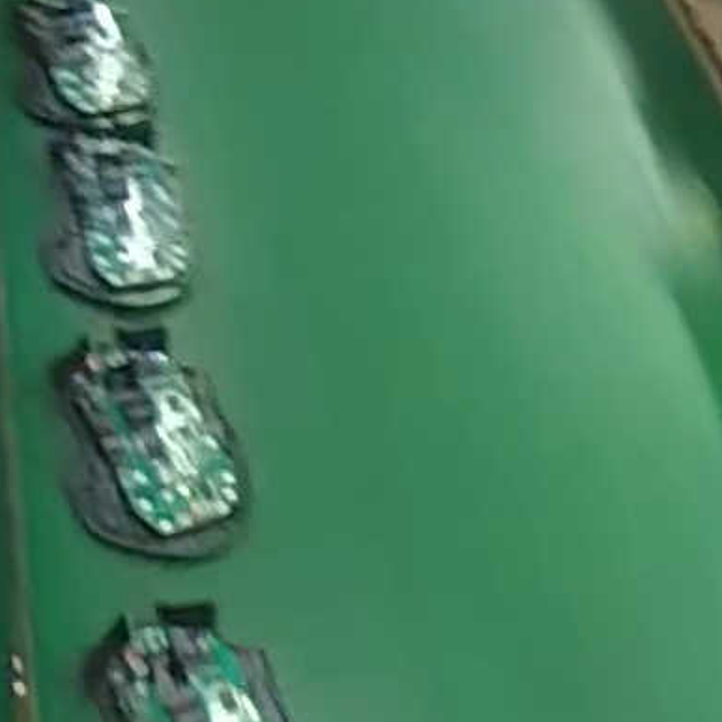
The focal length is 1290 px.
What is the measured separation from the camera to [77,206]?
2.143 feet

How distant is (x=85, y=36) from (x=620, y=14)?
1.048 ft

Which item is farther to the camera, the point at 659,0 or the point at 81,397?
the point at 659,0

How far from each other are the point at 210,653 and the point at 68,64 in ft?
1.257

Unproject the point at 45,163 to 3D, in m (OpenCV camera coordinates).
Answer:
(-0.169, -0.105, 0.690)

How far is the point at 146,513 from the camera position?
53.5 centimetres

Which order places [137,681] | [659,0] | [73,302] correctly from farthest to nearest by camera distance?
[659,0]
[73,302]
[137,681]

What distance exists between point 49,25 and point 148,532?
13.73 inches

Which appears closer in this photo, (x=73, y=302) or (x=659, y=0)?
(x=73, y=302)

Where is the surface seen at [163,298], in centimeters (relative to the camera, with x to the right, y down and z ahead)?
(-9.6, -3.0, 62.4)

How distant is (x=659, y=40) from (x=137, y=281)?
0.365 metres

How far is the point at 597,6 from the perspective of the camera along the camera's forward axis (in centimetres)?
81.1

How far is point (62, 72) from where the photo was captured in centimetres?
72.8

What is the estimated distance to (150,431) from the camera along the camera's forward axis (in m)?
0.560

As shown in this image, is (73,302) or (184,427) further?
(73,302)

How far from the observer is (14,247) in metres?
0.659

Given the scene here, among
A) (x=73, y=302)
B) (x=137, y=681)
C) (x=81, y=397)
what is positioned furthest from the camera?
(x=73, y=302)

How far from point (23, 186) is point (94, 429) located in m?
0.191

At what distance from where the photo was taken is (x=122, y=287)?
626 mm

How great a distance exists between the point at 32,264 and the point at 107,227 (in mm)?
43

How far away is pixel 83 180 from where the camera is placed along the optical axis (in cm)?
66.4

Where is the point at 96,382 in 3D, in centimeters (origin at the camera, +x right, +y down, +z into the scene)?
(-11.8, 0.9, 56.9)

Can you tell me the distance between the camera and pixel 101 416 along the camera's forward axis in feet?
1.834
